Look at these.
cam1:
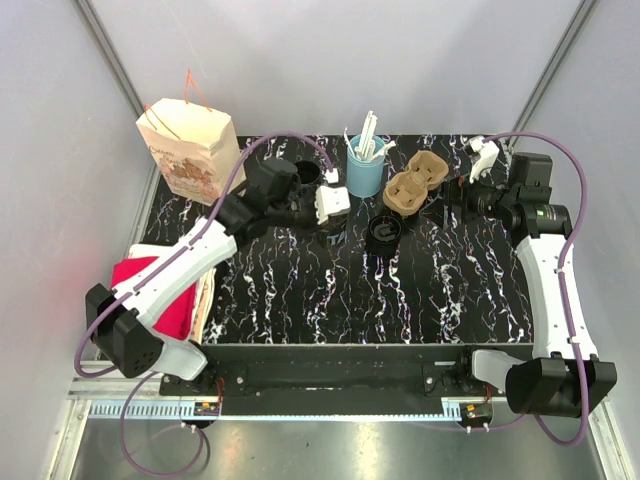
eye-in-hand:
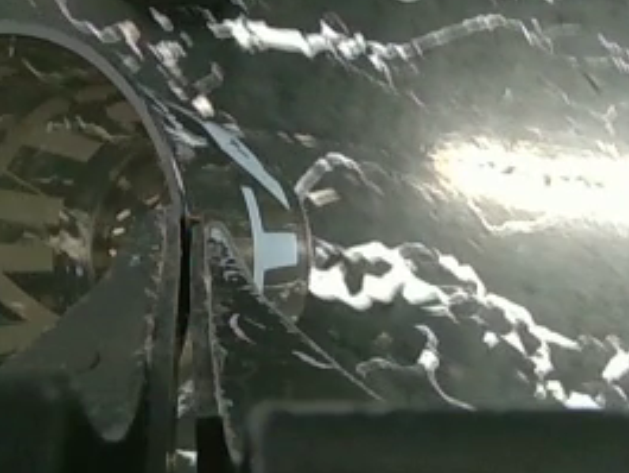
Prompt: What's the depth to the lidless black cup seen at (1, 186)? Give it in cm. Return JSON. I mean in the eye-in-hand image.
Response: {"answer_cm": 21}

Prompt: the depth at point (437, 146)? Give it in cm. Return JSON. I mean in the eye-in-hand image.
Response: {"answer_cm": 39}

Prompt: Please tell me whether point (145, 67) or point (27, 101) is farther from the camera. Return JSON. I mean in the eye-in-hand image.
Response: {"answer": "point (145, 67)"}

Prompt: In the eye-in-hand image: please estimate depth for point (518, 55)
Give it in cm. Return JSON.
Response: {"answer_cm": 38}

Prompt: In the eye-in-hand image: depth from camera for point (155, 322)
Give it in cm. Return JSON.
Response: {"answer_cm": 10}

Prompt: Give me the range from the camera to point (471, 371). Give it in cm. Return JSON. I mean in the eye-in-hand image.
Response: {"answer_cm": 38}

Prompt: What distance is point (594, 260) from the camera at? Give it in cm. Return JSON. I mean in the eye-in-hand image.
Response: {"answer_cm": 38}

